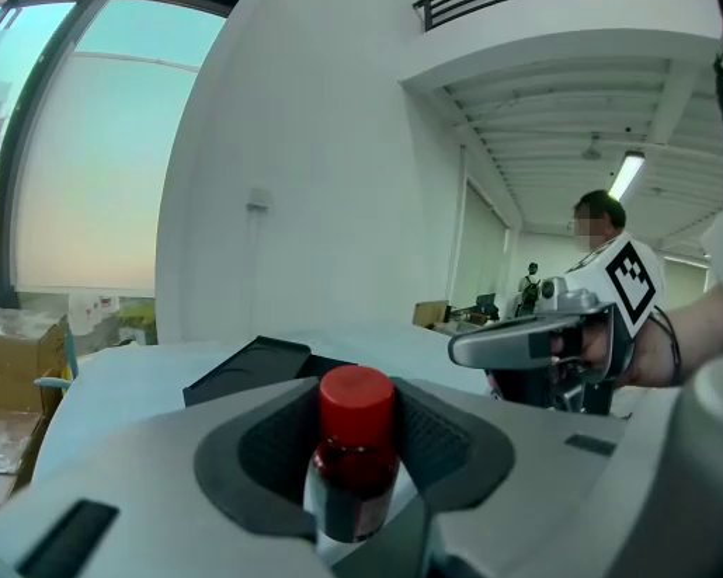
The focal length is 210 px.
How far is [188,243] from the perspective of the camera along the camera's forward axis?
636 mm

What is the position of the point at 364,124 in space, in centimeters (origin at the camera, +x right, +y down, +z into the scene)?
(2.2, -97.9, 105.4)

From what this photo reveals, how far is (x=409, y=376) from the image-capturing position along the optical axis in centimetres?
54.2

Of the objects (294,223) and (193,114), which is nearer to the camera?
(193,114)

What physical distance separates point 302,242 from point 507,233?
16.459ft

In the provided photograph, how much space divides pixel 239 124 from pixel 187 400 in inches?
37.52

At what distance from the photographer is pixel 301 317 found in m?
1.045

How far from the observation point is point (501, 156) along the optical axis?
225.8 centimetres

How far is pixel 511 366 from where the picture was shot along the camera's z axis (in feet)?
0.443

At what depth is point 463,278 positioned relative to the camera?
114.77 inches

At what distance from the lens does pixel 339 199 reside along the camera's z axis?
1058mm

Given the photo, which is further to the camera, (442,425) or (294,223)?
(294,223)

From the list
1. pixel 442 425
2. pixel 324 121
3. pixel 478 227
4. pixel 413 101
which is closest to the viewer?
pixel 442 425

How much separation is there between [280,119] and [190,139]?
401mm

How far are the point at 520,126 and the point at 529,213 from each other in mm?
3421

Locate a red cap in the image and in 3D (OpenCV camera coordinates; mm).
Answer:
[357,404], at (-2, 48, 81)

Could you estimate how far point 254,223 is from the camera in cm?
79.7

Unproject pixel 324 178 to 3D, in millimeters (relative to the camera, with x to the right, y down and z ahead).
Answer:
(-182, -553, 973)
